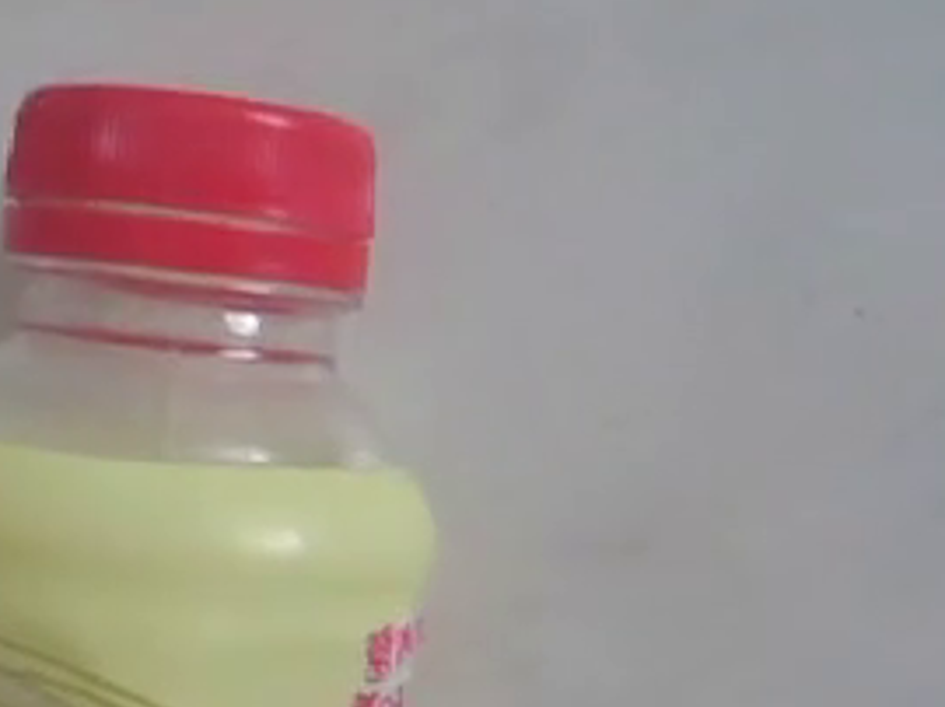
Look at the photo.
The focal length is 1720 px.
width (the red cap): 0.7 in
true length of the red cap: 1.5 in
